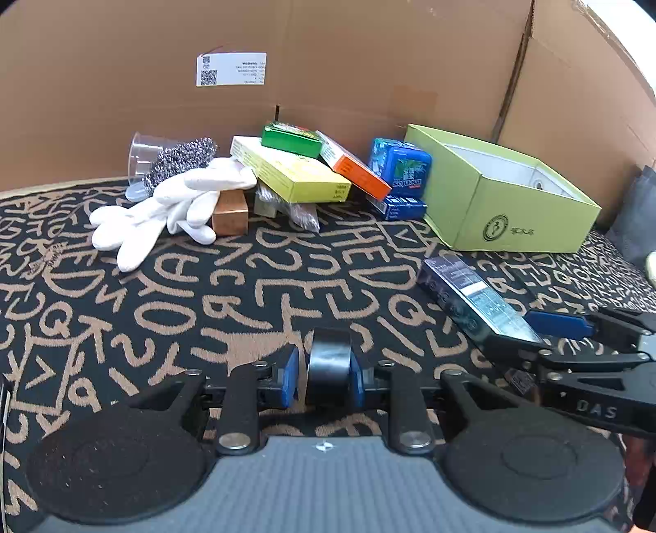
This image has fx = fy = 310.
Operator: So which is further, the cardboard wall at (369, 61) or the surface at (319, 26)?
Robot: the cardboard wall at (369, 61)
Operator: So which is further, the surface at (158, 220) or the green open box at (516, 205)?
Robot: the green open box at (516, 205)
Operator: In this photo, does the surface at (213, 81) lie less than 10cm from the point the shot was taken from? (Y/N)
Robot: N
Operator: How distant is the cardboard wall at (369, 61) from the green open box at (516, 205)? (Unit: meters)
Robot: roughly 0.239m
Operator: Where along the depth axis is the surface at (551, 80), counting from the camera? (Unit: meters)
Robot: roughly 0.319m
